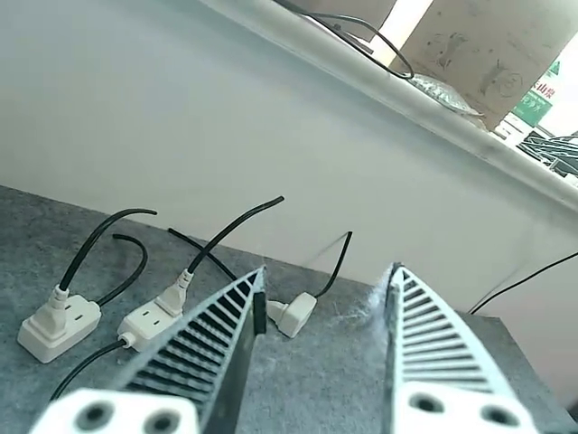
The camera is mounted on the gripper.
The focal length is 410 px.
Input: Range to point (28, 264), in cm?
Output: approx. 31.3 centimeters
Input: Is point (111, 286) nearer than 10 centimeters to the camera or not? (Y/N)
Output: N
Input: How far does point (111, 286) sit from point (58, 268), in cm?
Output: approx. 4.2 centimeters
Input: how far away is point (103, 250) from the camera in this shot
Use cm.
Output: approx. 36.2 centimeters
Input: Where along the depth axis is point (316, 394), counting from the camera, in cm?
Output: approx. 34.6 centimeters
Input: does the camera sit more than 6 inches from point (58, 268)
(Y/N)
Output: Y
